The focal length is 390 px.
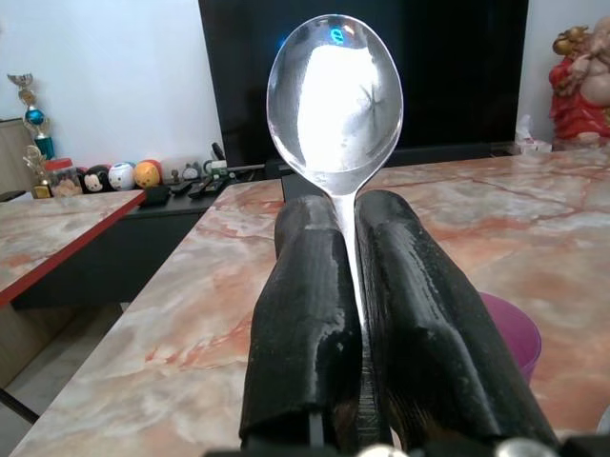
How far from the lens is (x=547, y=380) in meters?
0.266

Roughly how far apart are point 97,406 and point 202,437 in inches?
3.94

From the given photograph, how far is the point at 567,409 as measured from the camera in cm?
24.3

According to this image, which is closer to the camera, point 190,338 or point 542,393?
point 542,393

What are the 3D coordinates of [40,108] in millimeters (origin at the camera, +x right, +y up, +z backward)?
(-1056, 474, -1547)

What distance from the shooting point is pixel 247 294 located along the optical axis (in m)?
0.424

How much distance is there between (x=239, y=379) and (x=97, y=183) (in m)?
1.492

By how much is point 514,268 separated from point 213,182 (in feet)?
4.016

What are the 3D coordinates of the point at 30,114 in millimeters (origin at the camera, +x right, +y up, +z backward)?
(-1081, 439, -1523)

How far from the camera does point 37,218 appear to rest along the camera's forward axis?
0.819 meters

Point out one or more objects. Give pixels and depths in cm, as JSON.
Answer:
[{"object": "spoon", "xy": [335, 105], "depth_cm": 11.5}, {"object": "purple bowl", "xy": [514, 327], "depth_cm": 20.5}]

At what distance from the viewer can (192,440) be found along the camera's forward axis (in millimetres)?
258

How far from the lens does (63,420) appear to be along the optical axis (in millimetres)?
289

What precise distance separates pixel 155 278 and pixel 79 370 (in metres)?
0.161

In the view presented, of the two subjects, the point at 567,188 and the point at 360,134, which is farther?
the point at 567,188

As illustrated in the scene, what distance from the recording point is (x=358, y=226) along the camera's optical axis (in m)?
0.095

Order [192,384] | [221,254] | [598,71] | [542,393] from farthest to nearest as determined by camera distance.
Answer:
[598,71] → [221,254] → [192,384] → [542,393]

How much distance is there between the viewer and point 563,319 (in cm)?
32.1
